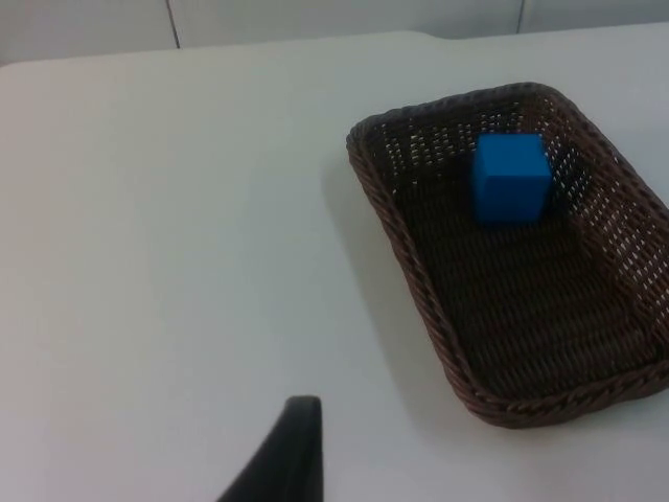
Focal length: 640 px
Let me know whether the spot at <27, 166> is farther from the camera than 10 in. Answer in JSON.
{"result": true}
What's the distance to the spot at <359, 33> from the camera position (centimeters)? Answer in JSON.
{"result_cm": 75}
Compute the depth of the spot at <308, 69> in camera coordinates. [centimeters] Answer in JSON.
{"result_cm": 70}
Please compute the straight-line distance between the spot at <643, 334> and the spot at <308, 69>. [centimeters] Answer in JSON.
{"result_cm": 44}
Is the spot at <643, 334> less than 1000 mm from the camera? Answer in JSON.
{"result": true}
